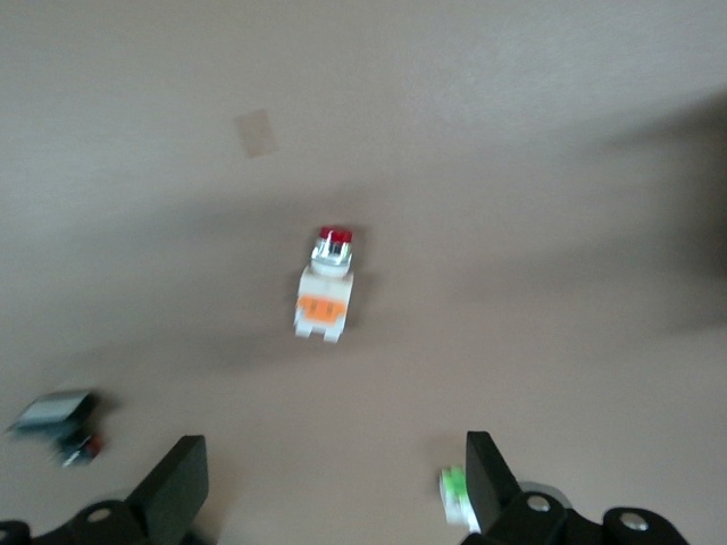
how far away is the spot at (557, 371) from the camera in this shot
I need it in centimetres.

approx. 36.5 centimetres

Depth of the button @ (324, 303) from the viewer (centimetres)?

approx. 31.7 centimetres

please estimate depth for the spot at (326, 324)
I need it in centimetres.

approx. 32.4 centimetres

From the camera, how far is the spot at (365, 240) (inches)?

approx. 13.0 inches

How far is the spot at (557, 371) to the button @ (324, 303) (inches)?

approx. 8.0 inches

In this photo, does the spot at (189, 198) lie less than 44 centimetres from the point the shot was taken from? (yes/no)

yes

